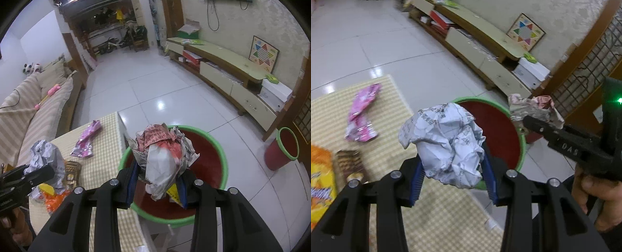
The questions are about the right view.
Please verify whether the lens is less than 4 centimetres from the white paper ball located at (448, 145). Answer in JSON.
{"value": false}
